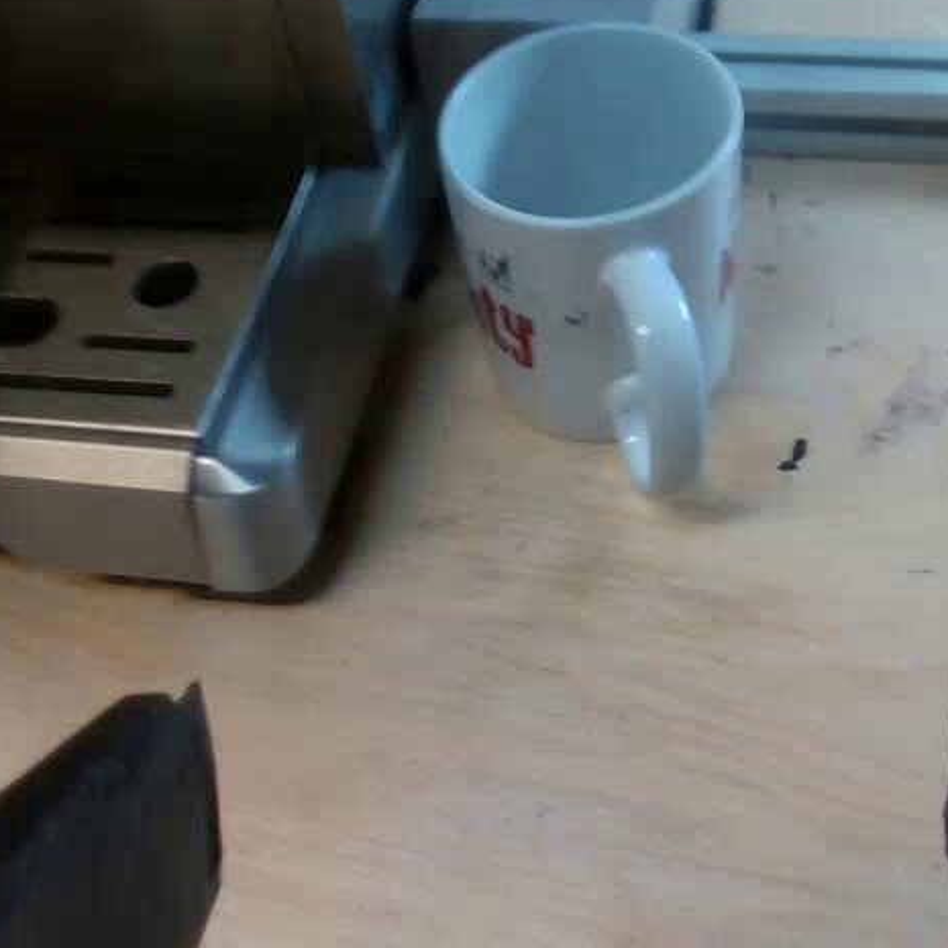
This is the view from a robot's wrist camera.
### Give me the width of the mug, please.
0.078 meters

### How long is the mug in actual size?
0.122 meters

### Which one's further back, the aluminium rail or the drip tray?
The aluminium rail

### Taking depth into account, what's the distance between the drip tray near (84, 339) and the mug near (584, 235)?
0.153 meters

